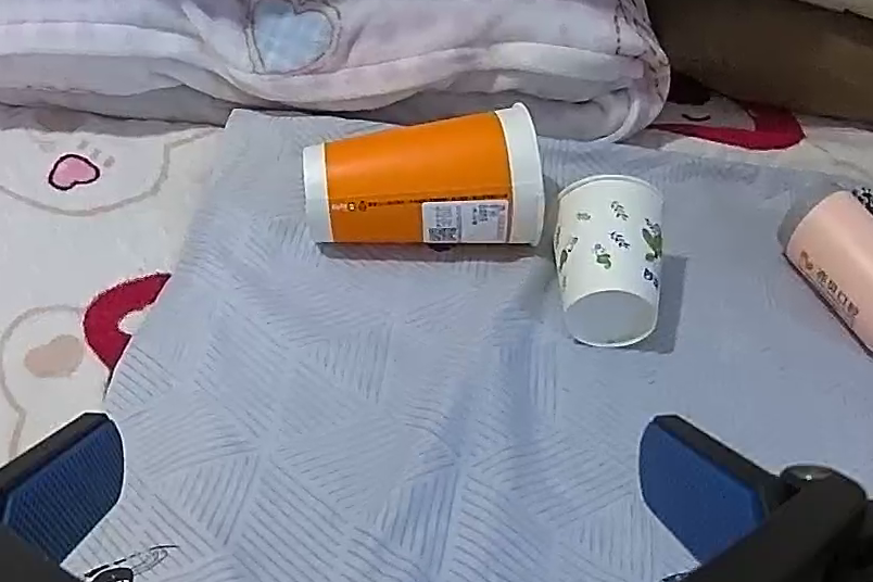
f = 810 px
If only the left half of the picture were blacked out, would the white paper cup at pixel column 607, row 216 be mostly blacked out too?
no
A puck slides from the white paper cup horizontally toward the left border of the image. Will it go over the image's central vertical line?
yes
